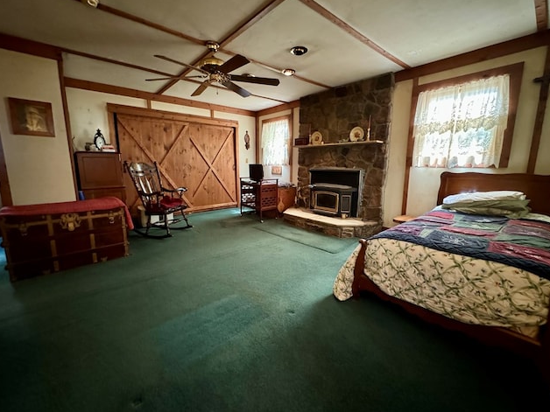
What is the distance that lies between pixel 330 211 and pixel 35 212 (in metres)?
4.06

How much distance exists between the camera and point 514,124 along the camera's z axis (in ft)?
8.67

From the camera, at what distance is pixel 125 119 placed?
4361 mm

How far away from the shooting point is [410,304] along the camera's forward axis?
1.69 metres

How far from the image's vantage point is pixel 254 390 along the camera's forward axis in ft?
4.02

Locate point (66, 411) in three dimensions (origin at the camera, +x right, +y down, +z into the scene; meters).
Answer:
(-1.02, 1.01, 1.12)

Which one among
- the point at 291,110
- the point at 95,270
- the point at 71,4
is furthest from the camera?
the point at 291,110

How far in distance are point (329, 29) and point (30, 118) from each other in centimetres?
370

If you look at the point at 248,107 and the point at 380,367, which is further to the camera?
the point at 248,107

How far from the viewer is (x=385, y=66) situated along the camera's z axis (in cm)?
331

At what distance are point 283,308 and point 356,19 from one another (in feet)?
9.18

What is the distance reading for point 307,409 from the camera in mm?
1127

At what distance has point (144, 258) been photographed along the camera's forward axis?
2.89m

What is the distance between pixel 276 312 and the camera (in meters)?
1.86

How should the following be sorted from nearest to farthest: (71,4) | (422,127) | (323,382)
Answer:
(323,382) → (71,4) → (422,127)

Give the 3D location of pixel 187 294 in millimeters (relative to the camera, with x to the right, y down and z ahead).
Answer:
(-811, 823, 2112)

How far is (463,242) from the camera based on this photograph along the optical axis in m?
1.63

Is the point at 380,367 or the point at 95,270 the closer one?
the point at 380,367

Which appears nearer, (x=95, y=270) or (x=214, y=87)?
(x=95, y=270)

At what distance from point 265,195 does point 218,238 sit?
149cm

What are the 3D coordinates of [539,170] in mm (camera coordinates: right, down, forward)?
(3025, -412, 2561)

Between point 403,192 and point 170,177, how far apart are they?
4680 millimetres

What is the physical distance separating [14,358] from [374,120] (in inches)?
186
